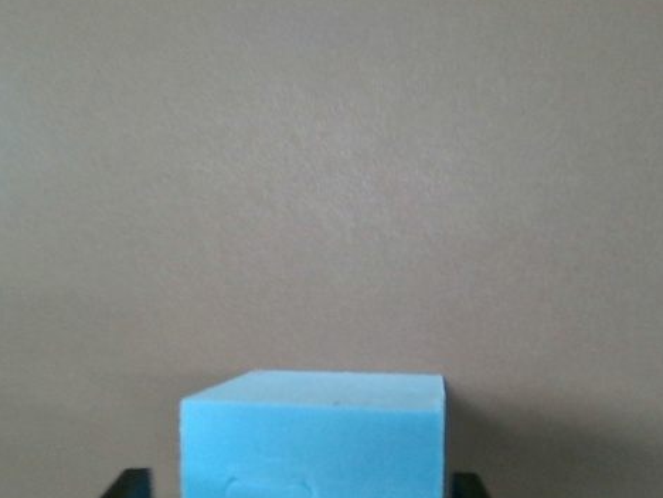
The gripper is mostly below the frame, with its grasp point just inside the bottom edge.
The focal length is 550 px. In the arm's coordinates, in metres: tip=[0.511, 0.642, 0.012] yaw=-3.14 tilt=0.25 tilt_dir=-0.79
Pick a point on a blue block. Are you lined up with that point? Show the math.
Blue block: pixel (310, 490)
Spot straight below the gripper: (306, 487)
Error right in the image ~ 0.011 m
Error up in the image ~ 0.013 m
Image right, in the arm's axes = (cos(yaw), sin(yaw)) = (cos(-3.14), sin(-3.14)) = (-1.000, -0.002)
Image up, in the arm's axes = (-sin(yaw), cos(yaw)) = (0.002, -1.000)
Move = error right * image right + error up * image up = 0.011 * (-1.000, -0.002) + 0.013 * (0.002, -1.000) = (-0.011, -0.013) m
New position = tip + move = (0.511, 0.642) + (-0.011, -0.013) = (0.500, 0.629) m
Length of the move = sqrt((-0.011)**2 + (-0.013)**2) = 0.017 m
Lined up (within 0.02 m)? 0.017 < 0.02, so yes
